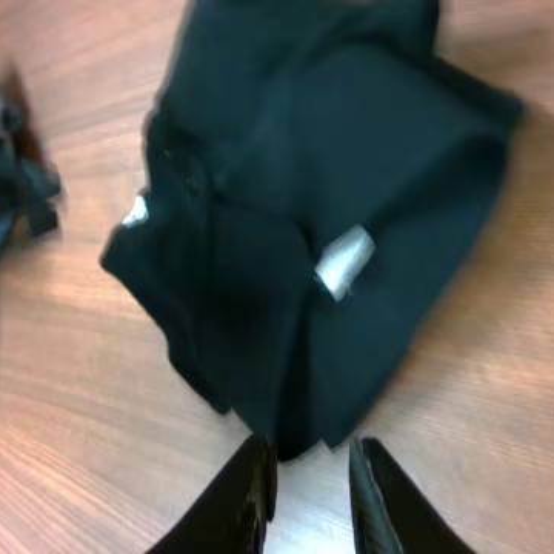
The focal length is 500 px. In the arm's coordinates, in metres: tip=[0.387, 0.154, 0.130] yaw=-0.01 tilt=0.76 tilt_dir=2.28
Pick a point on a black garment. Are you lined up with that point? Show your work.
Black garment: at (322, 131)
Where the gripper would land, going straight down: (486, 391)
Error right in the image ~ -0.053 m
Error up in the image ~ 0.109 m
Image right, in the arm's axes = (cos(yaw), sin(yaw)) = (cos(-0.01), sin(-0.01)) = (1.000, -0.010)
Image up, in the arm's axes = (-sin(yaw), cos(yaw)) = (0.010, 1.000)
Move = error right * image right + error up * image up = -0.053 * (1.000, -0.010) + 0.109 * (0.010, 1.000) = (-0.052, 0.110) m
Target = tip + move = (0.387, 0.154) + (-0.052, 0.110) = (0.335, 0.264) m
Length of the move = sqrt((-0.052)**2 + 0.110**2) = 0.122 m
Lined up (within 0.02 m)? 0.122 >= 0.02, so no
